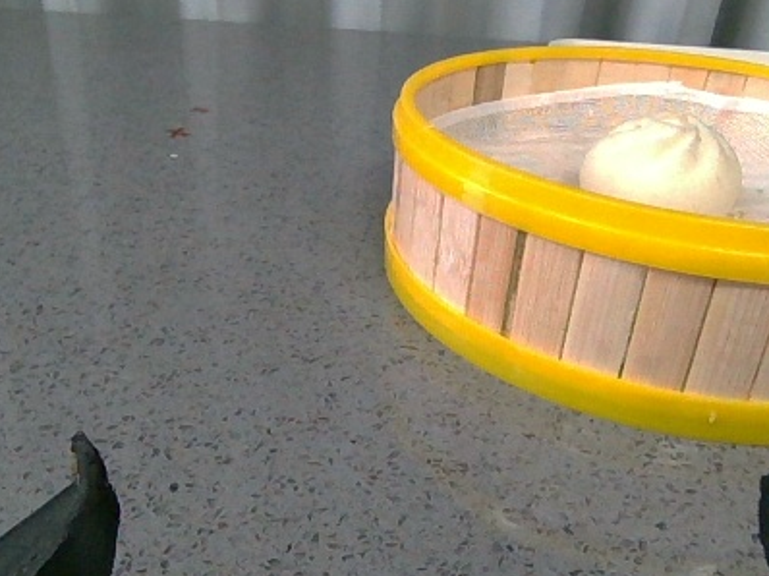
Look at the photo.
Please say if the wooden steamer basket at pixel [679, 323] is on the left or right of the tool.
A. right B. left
A

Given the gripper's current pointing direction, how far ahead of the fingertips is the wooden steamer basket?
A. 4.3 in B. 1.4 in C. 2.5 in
A

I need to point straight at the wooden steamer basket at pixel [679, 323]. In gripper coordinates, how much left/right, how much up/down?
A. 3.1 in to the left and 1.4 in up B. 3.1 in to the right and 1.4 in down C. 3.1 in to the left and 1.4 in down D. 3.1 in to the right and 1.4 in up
B

